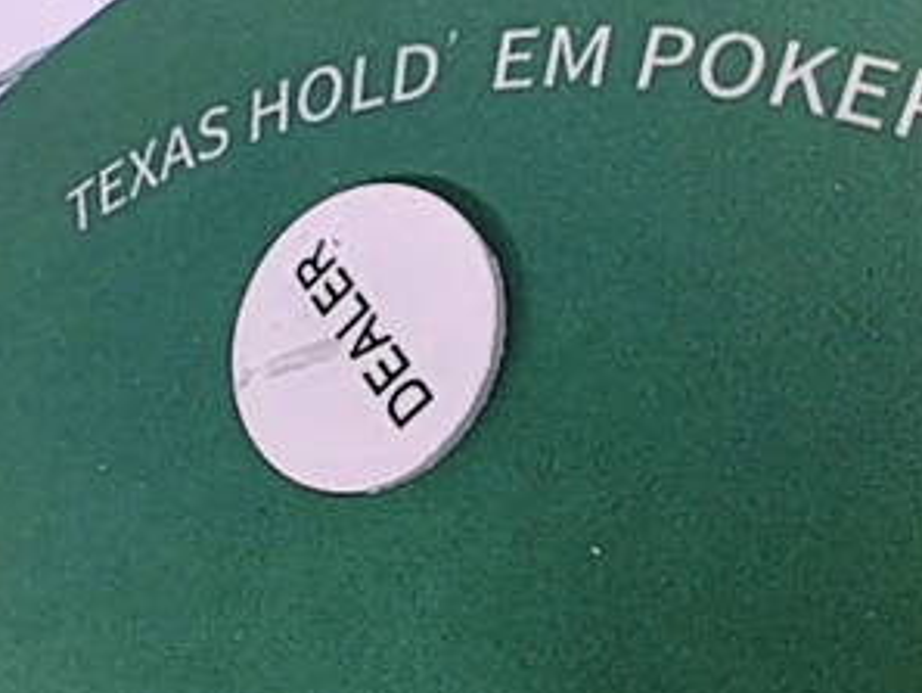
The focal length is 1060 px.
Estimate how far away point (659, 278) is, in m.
0.14
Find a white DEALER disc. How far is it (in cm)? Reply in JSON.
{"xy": [374, 318], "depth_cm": 15.3}
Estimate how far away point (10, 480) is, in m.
0.19
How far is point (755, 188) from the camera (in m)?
0.13
